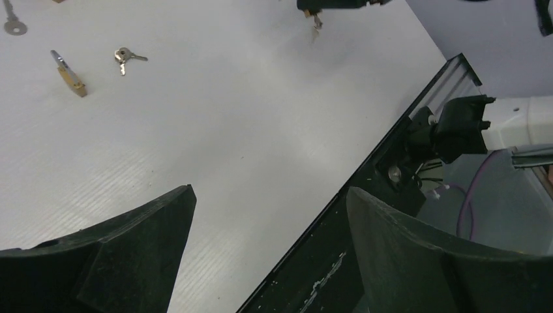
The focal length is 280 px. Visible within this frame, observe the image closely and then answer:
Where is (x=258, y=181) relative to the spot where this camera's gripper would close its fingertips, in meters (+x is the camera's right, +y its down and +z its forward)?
(-0.027, 0.015, 0.259)

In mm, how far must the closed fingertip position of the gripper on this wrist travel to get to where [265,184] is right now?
264

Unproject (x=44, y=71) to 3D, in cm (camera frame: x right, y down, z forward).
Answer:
(-27.3, -10.2, 32.3)

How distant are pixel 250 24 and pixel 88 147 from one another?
0.959ft

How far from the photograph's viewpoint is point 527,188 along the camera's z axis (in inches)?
27.59

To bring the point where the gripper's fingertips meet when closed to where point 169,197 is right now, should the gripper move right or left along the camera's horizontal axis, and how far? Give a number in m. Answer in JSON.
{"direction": "left", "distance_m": 0.043}

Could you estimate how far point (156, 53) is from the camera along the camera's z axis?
0.379 meters

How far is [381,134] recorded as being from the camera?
1.719 ft

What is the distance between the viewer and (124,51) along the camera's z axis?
36.1 cm

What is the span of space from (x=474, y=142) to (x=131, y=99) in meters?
0.477

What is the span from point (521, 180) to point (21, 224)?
957mm

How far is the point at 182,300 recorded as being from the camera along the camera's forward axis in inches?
13.46

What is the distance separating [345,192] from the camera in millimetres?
465

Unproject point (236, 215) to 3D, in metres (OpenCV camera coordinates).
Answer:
(-0.060, 0.076, 0.387)

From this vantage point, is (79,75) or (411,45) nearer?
(79,75)

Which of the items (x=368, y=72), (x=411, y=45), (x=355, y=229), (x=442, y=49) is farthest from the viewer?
(x=442, y=49)

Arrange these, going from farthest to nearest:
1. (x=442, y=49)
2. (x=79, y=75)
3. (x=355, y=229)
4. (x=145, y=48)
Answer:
(x=442, y=49), (x=145, y=48), (x=79, y=75), (x=355, y=229)

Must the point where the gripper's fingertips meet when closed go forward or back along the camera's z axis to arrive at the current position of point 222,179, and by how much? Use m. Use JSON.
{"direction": "forward", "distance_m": 0.238}

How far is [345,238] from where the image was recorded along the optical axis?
45.0cm

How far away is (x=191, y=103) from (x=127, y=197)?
0.146 metres

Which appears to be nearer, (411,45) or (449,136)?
(449,136)

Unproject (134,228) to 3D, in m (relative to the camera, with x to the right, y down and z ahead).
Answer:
(-0.046, 0.022, 0.089)

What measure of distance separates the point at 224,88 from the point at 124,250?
35.4 cm

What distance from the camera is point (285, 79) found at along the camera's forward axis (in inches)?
18.00

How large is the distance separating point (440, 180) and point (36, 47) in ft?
2.197

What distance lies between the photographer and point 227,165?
394 millimetres
